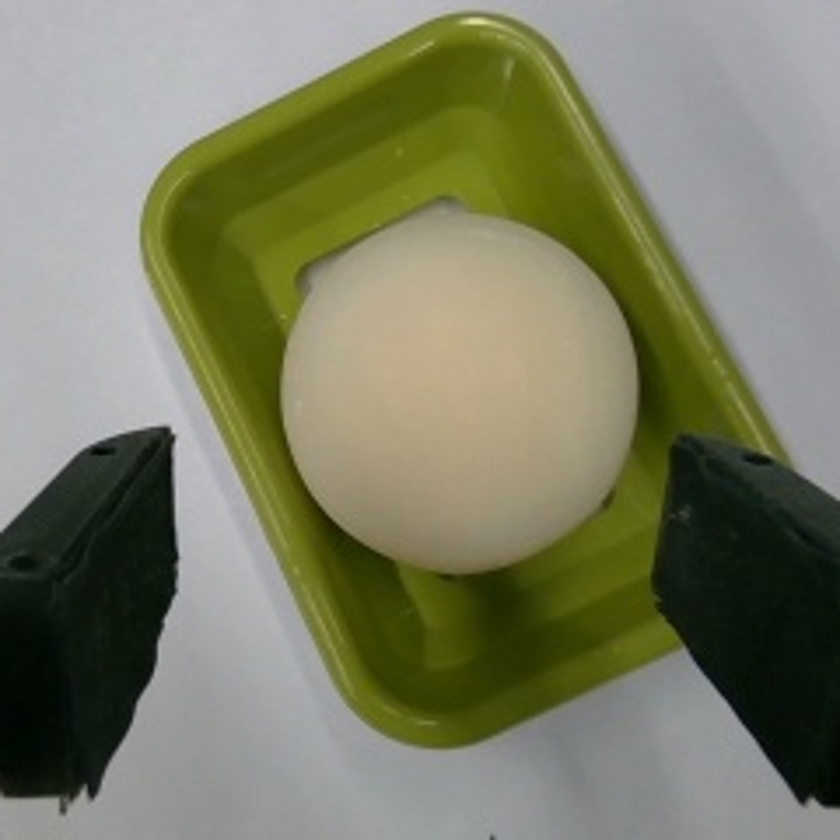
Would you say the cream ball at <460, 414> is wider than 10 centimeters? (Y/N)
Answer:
N
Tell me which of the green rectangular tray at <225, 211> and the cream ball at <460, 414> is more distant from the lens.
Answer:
the green rectangular tray
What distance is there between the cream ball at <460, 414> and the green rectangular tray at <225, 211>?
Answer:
72 millimeters
